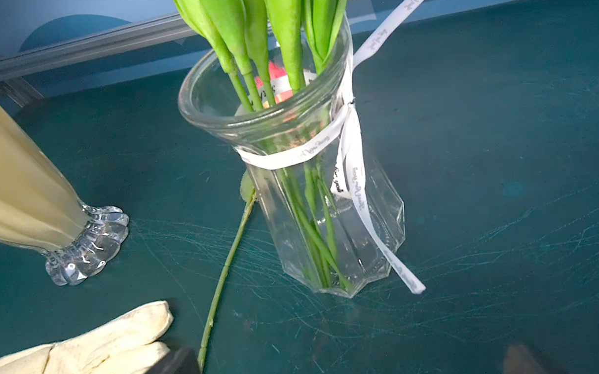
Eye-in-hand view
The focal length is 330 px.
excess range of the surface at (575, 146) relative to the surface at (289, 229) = 51 mm
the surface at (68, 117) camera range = 691 mm
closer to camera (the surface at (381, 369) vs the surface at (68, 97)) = the surface at (381, 369)
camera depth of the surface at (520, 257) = 246 mm
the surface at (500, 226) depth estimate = 266 mm
